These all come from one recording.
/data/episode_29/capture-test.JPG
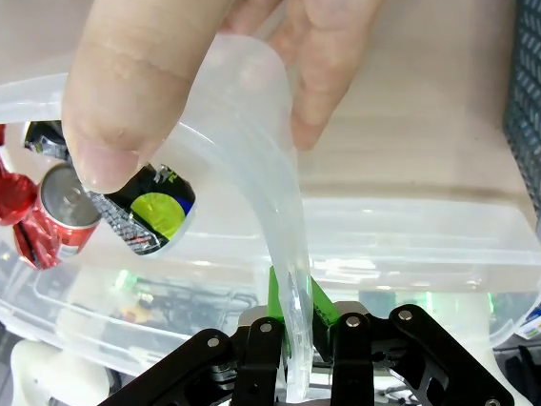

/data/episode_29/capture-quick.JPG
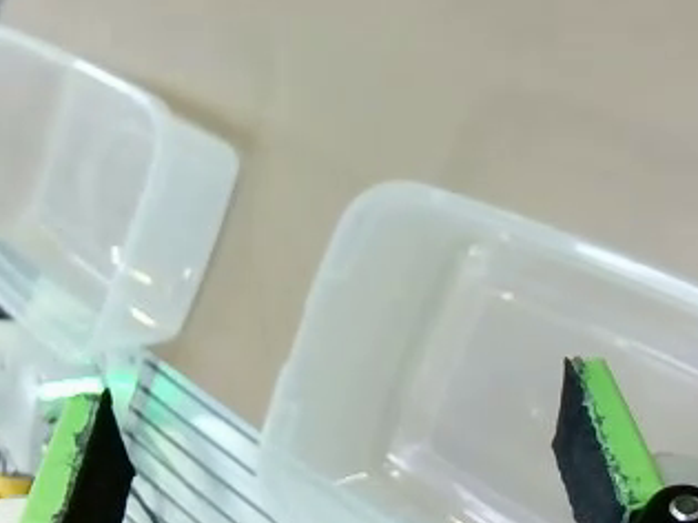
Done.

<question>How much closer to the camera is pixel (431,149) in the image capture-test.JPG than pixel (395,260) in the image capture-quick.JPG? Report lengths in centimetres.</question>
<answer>15.1cm.</answer>
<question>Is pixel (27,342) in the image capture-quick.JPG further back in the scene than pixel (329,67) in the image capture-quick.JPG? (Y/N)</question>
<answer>Y.</answer>
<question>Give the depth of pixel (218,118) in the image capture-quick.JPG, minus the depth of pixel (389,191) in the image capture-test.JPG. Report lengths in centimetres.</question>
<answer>27.9cm.</answer>
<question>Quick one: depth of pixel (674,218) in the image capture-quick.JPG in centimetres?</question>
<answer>42.6cm.</answer>
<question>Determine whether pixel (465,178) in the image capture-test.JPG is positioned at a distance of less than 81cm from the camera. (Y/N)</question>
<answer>Y.</answer>
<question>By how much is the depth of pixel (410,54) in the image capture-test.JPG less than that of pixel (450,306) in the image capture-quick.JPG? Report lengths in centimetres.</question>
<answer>25.0cm.</answer>
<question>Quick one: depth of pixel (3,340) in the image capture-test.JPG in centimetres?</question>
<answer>274.5cm.</answer>
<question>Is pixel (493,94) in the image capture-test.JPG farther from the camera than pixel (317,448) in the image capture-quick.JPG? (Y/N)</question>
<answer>N.</answer>
